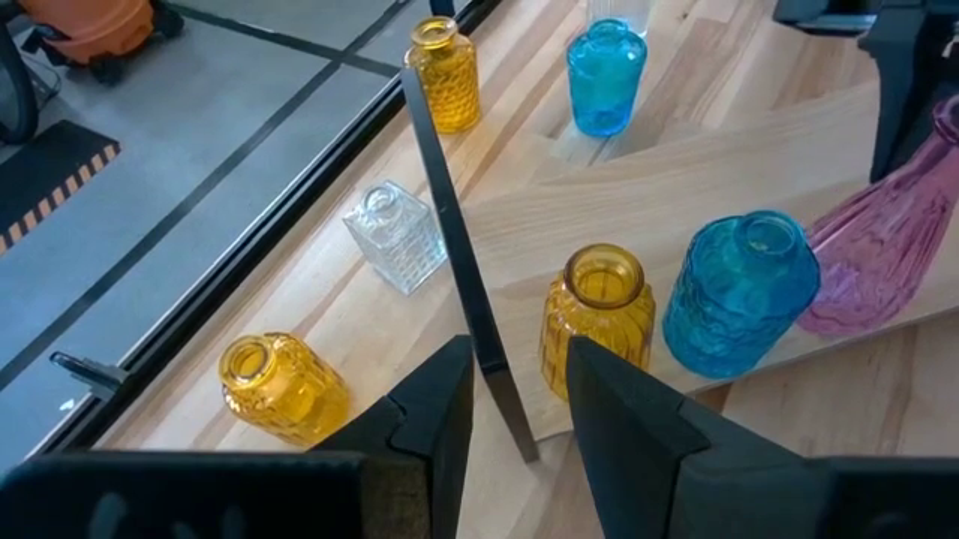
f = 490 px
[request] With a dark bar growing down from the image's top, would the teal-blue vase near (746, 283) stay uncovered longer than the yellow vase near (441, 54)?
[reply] yes
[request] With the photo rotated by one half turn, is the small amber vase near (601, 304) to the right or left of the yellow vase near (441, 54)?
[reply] left
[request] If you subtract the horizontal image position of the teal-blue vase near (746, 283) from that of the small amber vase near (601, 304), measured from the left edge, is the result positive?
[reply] no
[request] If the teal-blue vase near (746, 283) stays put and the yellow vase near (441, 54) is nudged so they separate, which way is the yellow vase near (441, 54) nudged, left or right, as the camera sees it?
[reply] left
